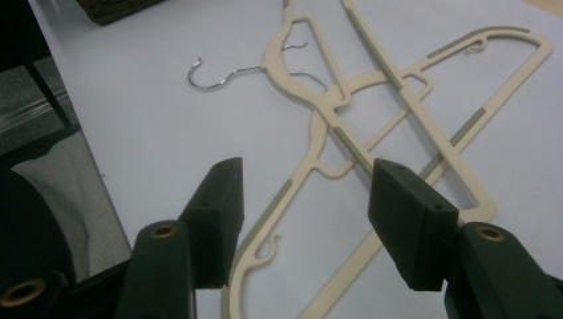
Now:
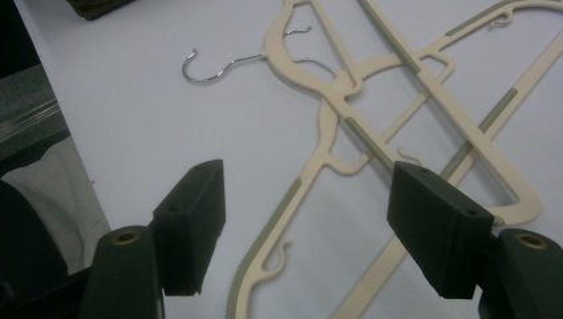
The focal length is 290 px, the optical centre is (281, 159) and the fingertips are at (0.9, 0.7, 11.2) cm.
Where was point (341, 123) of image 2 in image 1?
[330, 132]
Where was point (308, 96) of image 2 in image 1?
[302, 106]
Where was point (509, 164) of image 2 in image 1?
[473, 174]
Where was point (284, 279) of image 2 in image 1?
[273, 267]
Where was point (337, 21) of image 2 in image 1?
[331, 39]
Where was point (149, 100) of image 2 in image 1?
[156, 103]
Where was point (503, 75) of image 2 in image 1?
[475, 96]
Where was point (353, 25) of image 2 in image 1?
[345, 44]
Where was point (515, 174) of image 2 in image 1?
[478, 183]
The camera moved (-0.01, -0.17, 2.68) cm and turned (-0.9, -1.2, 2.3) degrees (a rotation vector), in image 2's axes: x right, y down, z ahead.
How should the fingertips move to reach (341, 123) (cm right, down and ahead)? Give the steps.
Match in image 1: (330, 132)
Lens distortion: small
Without the rotation = (330, 132) rotated by (0.9, 1.2, -2.3) degrees = (335, 125)
Disparity in x = 335 − 341 = -6 px, too small to triangulate
Estimated depth ≈ 23.3 cm
Right of the camera = (x − centre x) × depth / focal length = (341 − 281) × 23.3 / 290 = 4.8 cm
Down from the camera = (y − centre y) × depth / focal length = (123 − 159) × 23.3 / 290 = -2.9 cm
From the fingertips = (right, down, depth) − fingertips = (4.8, -2.9, 23.3) − (0.9, 0.7, 11.2) = (3.9, -3.6, 12.1) cm
Would closing now pinch that exact spot? no
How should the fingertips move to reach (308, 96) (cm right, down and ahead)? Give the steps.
Match in image 1: (302, 106)
Lens distortion: small
Without the rotation = (302, 106) rotated by (0.9, 1.2, -2.3) degrees = (306, 100)
Disparity in y = 100 − 96 = 4 px, too small to triangulate
Estimated depth ≈ 25.2 cm
Right of the camera = (x − centre x) × depth / focal length = (308 − 281) × 25.2 / 290 = 2.3 cm
Down from the camera = (y − centre y) × depth / focal length = (96 − 159) × 25.2 / 290 = -5.5 cm
From the fingertips = (right, down, depth) − fingertips = (2.3, -5.5, 25.2) − (0.9, 0.7, 11.2) = (1.4, -6.2, 14.0) cm
Would closing now pinch that exact spot? no
